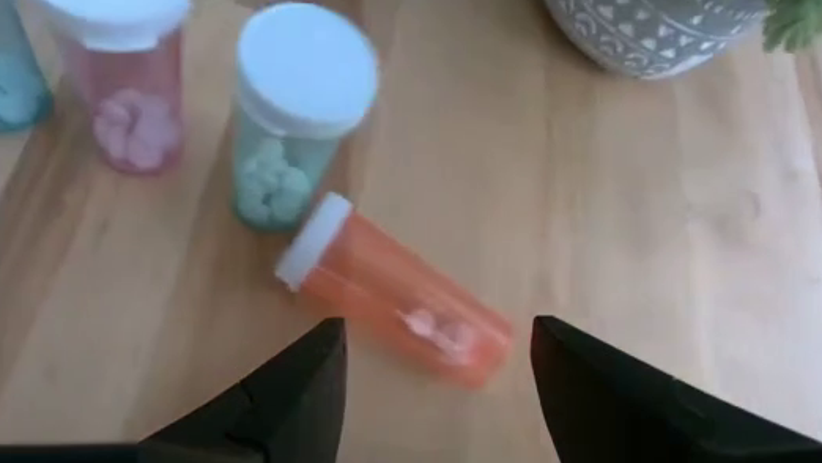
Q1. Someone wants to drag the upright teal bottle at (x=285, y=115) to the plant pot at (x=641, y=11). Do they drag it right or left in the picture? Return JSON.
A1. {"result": "right"}

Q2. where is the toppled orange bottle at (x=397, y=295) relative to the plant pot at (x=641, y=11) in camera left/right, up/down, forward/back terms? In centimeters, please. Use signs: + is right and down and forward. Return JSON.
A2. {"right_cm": -8.4, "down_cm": 9.5, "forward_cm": -3.6}

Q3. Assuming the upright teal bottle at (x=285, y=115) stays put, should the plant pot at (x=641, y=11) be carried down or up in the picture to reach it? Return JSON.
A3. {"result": "down"}

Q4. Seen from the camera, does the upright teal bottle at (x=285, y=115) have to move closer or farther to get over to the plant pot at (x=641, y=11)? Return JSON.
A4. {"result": "farther"}

